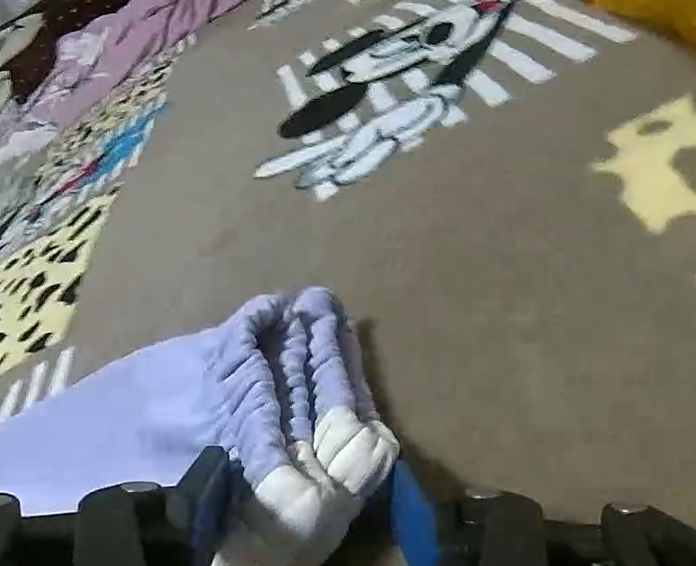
[request] nearer the camera? the point at (447, 56) or the point at (14, 39)
[reply] The point at (447, 56)
[request] Depth of the point at (230, 142) from the viewer?
[reply] 491 millimetres
[request] Estimate, in the real 3D scene, the distance from the point at (230, 142) to the point at (447, 56).
[reply] 184 millimetres
[request] What distance is the point at (52, 543) from the camera at?
[reply] 81 millimetres
[request] Estimate depth: the point at (499, 141).
[reply] 280 millimetres
